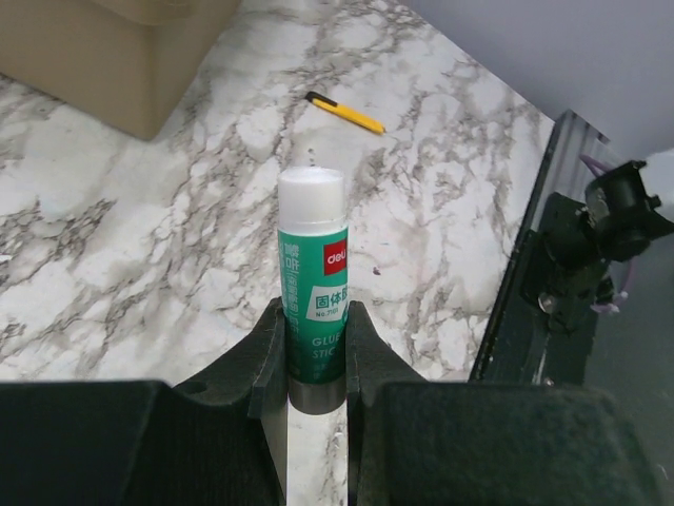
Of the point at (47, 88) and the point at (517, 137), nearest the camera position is the point at (47, 88).
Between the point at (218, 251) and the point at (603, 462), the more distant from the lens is the point at (218, 251).
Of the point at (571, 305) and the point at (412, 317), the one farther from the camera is the point at (571, 305).
